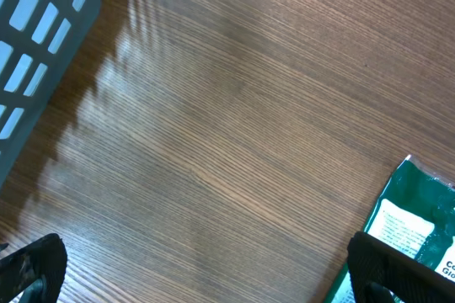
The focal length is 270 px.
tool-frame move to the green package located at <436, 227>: right: 212 mm, down: 101 mm, forward: 125 mm
